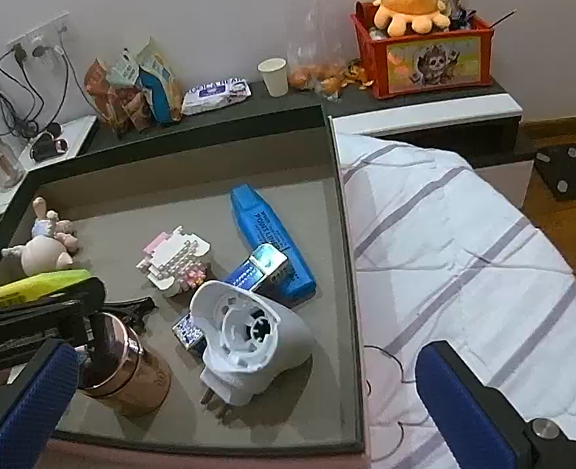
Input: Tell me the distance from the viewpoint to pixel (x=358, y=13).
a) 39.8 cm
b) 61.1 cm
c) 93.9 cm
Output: c)
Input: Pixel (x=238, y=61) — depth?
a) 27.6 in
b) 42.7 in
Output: b)
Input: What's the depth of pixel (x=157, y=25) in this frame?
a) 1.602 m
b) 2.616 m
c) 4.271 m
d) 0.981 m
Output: d)
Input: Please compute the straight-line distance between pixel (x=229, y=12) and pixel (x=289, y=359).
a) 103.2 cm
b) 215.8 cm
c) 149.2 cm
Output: a)
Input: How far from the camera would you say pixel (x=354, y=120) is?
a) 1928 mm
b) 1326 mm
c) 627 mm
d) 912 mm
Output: d)
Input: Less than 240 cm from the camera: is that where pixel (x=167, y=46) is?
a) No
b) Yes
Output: b)
